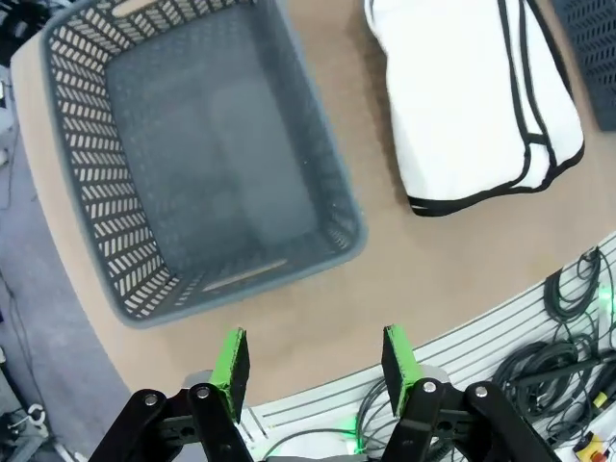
Of point (191,243) and point (351,252), the one with the larger depth is point (191,243).
Point (419,427) lies at roughly 82 millimeters from the camera.
Measured point to point, point (390,54) and point (351,252) are 192 millimeters apart.
Out of point (286,277) and point (259,219), the one further from the camera is point (259,219).
